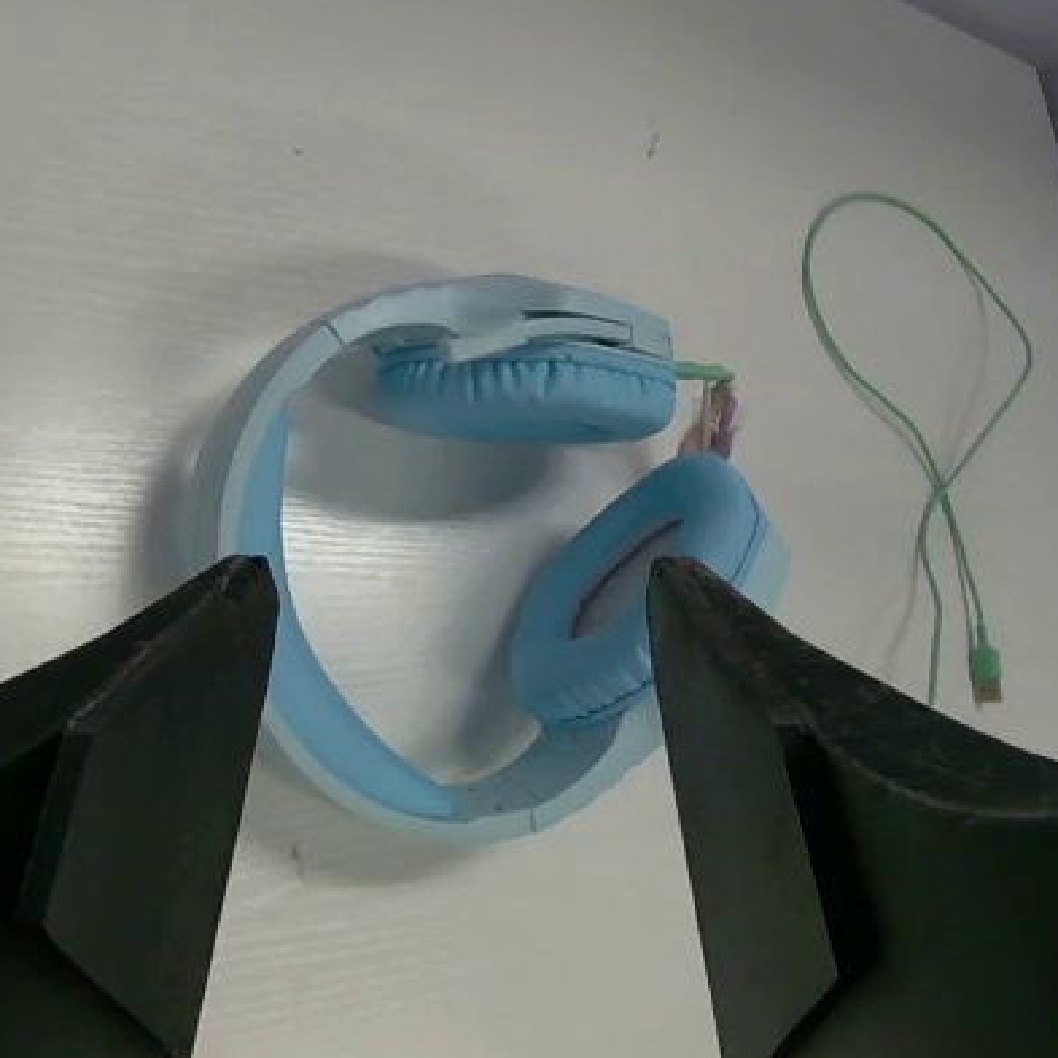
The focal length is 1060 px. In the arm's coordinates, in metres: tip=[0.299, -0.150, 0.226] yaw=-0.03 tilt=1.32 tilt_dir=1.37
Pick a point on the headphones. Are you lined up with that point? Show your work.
Headphones: pixel (518, 389)
Spot straight below the gripper: (91, 734)
Gap right in the image ≈ 0.104 m
Gap up in the image ≈ 0.109 m
Image right, in the arm's axes = (cos(yaw), sin(yaw)) = (cos(-0.03), sin(-0.03)) = (1.000, -0.030)
Image up, in the arm's axes = (-sin(yaw), cos(yaw)) = (0.030, 1.000)
Move = gap right * image right + gap up * image up = 0.104 * (1.000, -0.030) + 0.109 * (0.030, 1.000) = (0.107, 0.106) m
Goal = tip + move = (0.299, -0.150) + (0.107, 0.106) = (0.406, -0.044) m
Distance to move = sqrt(0.107^2 + 0.106^2) = 0.151 m
Lined up (within 0.02 m)? 0.151 >= 0.02, so no
